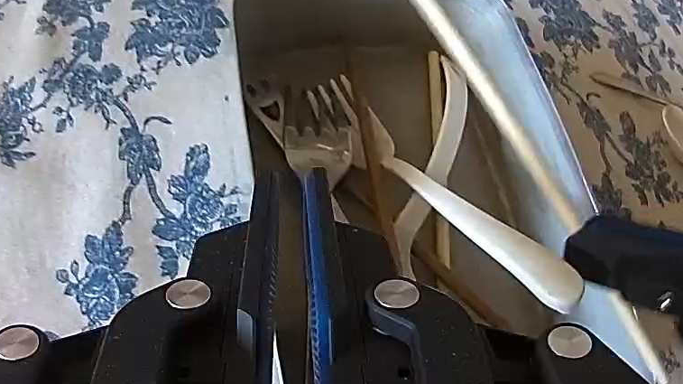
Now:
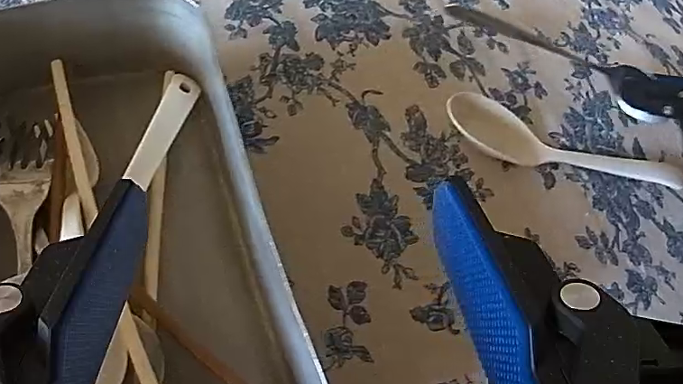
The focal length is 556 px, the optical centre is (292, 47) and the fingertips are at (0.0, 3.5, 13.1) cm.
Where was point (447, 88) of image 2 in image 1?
[647, 99]
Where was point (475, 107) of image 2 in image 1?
[677, 120]
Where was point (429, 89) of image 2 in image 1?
[634, 99]
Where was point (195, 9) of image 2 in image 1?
out of view
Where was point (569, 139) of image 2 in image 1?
out of view
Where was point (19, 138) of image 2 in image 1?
[288, 103]
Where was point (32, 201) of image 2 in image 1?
[332, 170]
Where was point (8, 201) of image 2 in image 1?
[302, 168]
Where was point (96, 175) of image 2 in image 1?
[393, 150]
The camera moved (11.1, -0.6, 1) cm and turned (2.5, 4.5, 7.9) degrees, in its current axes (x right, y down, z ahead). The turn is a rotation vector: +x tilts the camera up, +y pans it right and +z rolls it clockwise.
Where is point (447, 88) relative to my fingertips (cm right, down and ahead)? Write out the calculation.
Same point in image 1: (647, 99)
Lens distortion: too large to triangulate
Depth: about 29.2 cm
Right of the camera: about 8.4 cm
Down from the camera: about 2.2 cm
From the fingertips = (right, down, depth) - fingertips = (8.4, 2.2, 29.2) - (0.0, 3.5, 13.1) = (8.4, -1.3, 16.1) cm
Between the fingers? no
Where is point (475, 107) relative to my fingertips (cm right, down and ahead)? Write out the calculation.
Same point in image 1: (677, 120)
Lens distortion: too large to triangulate
Depth: about 26.1 cm
Right of the camera: about 9.0 cm
Down from the camera: about 3.0 cm
From the fingertips = (right, down, depth) - fingertips = (9.0, 3.0, 26.1) - (0.0, 3.5, 13.1) = (9.0, -0.5, 13.0) cm
Between the fingers? no
